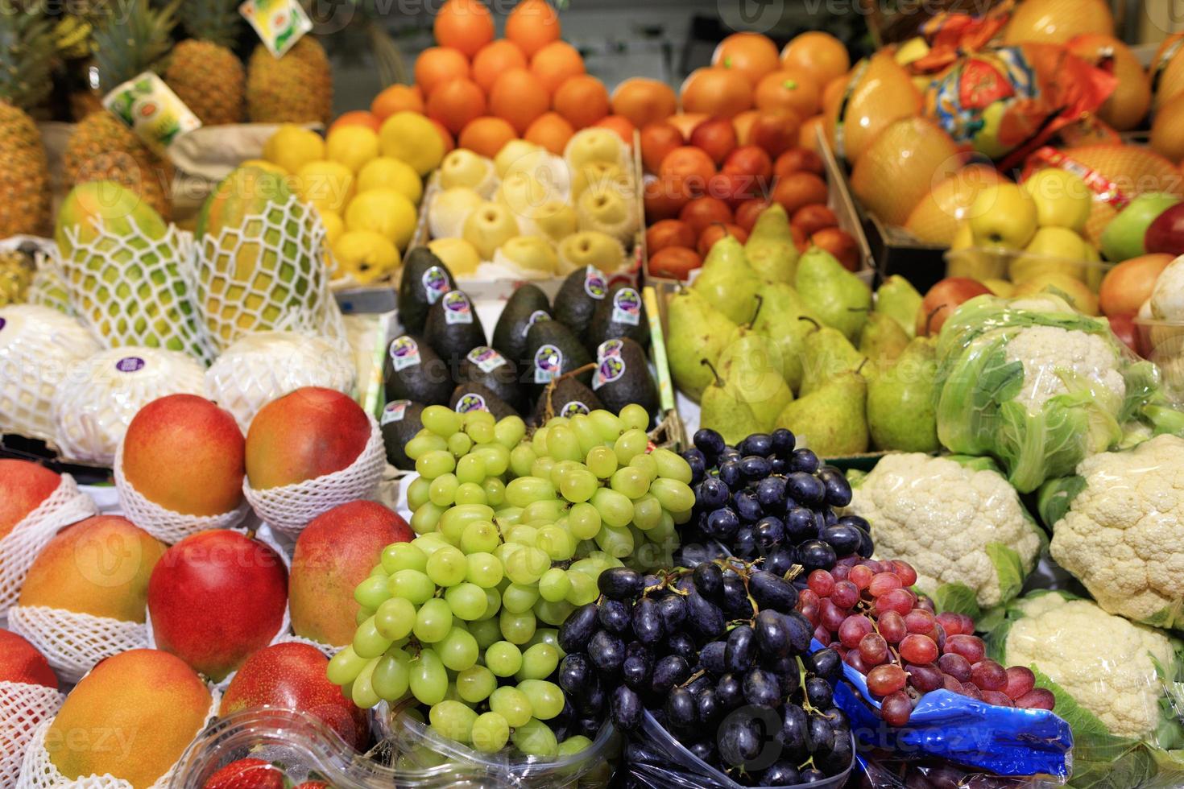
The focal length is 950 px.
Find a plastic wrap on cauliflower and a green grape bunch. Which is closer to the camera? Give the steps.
Plastic wrap on cauliflower: pixel (1036, 386), depth ≈ 71.2 cm
Green grape bunch: pixel (506, 567), depth ≈ 55.0 cm
Depths: 55.0 < 71.2
Answer: green grape bunch
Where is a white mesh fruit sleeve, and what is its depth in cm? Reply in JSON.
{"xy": [267, 276], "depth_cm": 93.6}
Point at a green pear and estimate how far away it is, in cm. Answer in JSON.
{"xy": [906, 401], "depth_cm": 80.0}
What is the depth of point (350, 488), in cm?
73.8
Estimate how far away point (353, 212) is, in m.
1.22
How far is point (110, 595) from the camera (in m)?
0.71
